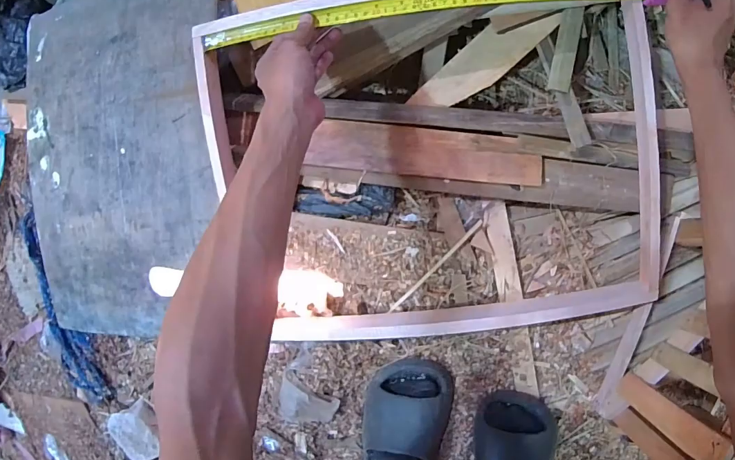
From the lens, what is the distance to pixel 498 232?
1.672 feet

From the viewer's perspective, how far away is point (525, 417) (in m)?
0.480

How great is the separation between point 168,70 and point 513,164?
44.8cm

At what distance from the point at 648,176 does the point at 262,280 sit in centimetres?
39.5

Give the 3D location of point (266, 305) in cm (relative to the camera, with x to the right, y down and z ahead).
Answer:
(-7.0, 5.2, 28.5)

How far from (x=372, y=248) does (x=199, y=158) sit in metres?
0.240

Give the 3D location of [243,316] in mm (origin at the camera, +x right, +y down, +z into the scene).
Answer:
(-81, 56, 262)

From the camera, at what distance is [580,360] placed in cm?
50.2

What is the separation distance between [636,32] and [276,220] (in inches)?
15.21

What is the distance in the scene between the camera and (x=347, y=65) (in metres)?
0.477

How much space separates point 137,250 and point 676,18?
0.665 m

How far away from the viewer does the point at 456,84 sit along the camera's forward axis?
48.0cm

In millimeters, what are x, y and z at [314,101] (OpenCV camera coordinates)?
(-50, -111, 366)

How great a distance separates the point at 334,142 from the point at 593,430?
0.524m

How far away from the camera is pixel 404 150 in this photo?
0.493 meters

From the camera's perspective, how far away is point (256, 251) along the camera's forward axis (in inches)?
11.09

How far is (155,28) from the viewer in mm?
465

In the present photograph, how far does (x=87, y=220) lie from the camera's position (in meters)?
0.529
